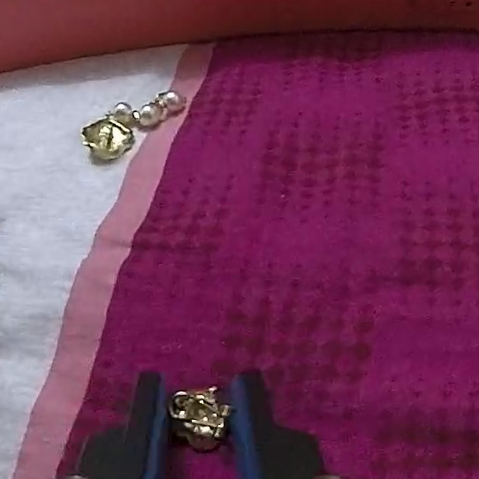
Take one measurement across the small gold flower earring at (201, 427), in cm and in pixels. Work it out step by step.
Physical size: about 1.4 cm
Edge pixels: (197, 388), (204, 452)
Size in the image = sqrt((204 - 197)^2 + (452 - 388)^2) = 64 px
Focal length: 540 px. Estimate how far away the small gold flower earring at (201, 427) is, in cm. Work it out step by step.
Distance = focal length * physical size / size in the image = 540 * 1.4 / 64 = 11.8 cm
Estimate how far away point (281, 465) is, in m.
0.087
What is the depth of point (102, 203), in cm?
16.5
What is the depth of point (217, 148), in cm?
16.6
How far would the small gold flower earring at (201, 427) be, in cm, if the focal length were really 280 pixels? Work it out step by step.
Distance = focal length * physical size / size in the image = 280 * 1.4 / 64 = 6.1 cm
